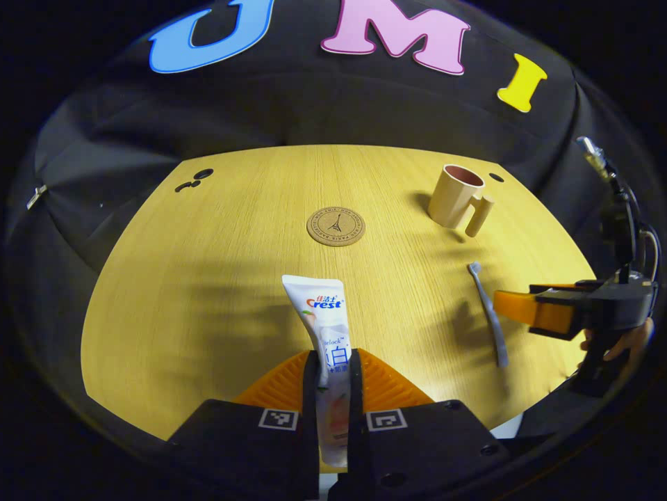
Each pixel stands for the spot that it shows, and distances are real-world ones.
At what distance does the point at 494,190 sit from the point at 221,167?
72.7cm

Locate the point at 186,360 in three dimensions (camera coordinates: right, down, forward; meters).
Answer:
(-0.169, 0.140, 0.183)

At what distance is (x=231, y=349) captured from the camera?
0.668 ft

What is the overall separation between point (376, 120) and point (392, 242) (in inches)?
16.45

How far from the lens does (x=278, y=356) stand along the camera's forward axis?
20.4 cm

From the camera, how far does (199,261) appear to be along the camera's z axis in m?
0.284

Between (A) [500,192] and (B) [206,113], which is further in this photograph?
(A) [500,192]

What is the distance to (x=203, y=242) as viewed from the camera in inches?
12.19

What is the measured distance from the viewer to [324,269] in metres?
0.287

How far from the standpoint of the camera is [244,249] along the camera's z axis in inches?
11.98

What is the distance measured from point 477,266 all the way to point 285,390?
0.325m

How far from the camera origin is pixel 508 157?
0.554m

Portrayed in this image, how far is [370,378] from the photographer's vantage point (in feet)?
0.329

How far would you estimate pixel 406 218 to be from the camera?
0.372 m

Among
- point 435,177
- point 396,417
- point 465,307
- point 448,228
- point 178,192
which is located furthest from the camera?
point 435,177

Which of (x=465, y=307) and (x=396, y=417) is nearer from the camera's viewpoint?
(x=396, y=417)

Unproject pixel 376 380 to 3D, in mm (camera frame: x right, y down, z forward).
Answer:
(23, 77, 97)

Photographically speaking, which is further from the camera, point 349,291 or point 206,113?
point 206,113

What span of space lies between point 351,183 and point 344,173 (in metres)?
0.049

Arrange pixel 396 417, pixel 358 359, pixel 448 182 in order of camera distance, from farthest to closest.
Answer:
pixel 448 182
pixel 358 359
pixel 396 417

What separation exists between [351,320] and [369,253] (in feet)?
0.378

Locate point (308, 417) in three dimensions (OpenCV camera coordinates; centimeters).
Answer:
(-1.1, 7.6, 6.5)

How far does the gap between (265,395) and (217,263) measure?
0.250 m
